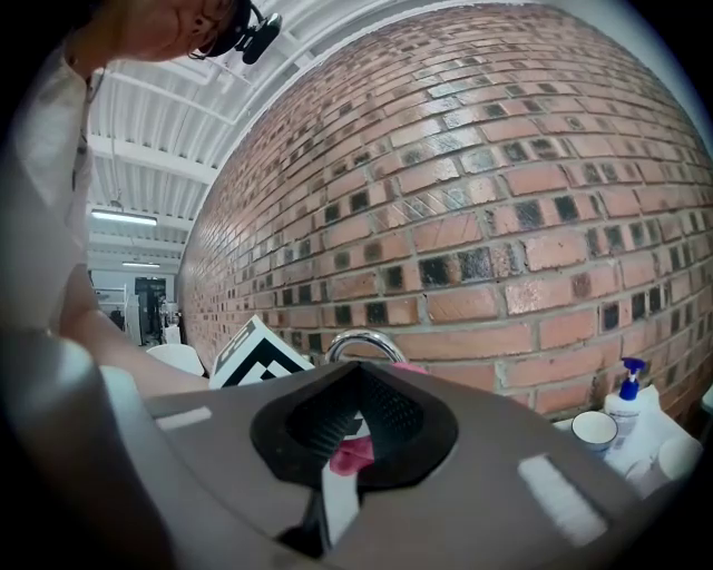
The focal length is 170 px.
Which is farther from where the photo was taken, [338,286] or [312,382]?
[338,286]

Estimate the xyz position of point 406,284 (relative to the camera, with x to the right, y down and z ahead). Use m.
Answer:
(0.085, 0.005, 0.291)

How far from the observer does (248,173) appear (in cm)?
72.4

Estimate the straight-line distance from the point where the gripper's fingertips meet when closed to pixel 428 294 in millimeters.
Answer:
209

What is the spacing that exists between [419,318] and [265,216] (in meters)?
0.618

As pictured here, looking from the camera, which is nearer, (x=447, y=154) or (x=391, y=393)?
(x=391, y=393)

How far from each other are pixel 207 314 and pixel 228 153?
1.712 meters

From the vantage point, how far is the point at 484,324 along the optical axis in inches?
8.71

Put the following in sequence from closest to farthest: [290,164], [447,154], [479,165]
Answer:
1. [479,165]
2. [447,154]
3. [290,164]

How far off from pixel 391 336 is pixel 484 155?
37.7cm

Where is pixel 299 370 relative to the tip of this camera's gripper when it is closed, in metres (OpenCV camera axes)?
(-0.037, 0.014, 0.008)

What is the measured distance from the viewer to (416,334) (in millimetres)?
278

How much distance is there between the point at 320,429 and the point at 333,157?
0.531m

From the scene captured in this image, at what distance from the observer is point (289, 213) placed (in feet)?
1.577

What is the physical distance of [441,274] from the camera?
0.852 ft

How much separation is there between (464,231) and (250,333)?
309 millimetres

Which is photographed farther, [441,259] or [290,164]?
[290,164]

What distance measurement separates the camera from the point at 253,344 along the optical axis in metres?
0.105

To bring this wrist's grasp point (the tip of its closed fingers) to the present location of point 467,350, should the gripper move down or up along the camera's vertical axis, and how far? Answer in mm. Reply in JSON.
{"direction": "down", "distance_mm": 57}

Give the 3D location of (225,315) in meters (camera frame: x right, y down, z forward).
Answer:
(-0.737, 0.188, 0.786)

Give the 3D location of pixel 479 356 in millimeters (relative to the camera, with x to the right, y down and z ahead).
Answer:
(193, 119, 221)

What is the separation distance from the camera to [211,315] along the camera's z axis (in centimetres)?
99.1

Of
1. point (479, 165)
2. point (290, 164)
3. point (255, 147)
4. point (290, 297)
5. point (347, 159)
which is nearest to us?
point (479, 165)

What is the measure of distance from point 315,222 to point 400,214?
8.79 inches

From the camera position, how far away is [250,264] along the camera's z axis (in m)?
0.611

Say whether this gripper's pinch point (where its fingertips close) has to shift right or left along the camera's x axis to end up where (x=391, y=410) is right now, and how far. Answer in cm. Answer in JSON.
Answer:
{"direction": "right", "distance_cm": 2.4}

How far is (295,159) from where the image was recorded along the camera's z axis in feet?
1.608
